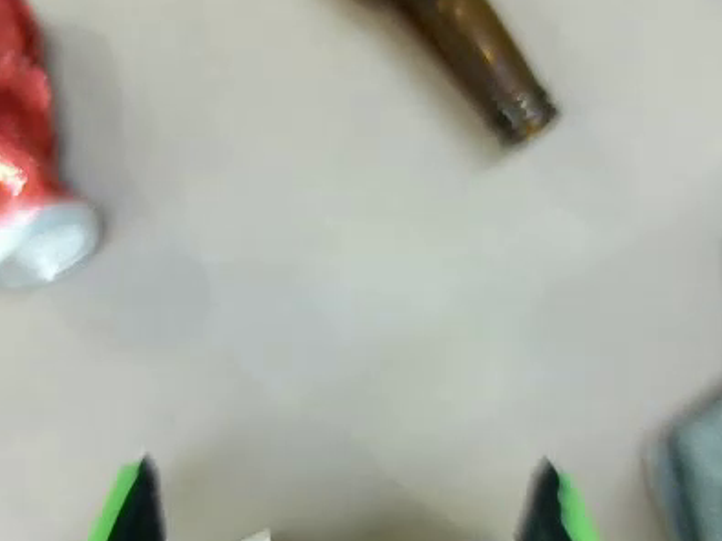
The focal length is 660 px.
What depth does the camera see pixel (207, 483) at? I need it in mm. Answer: 245 millimeters.
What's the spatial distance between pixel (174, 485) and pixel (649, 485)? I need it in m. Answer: 0.19 meters.
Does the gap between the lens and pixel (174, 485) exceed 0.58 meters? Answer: Nope.
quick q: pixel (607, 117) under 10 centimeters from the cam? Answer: Nope.
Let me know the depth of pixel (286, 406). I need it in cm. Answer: 25 centimeters.
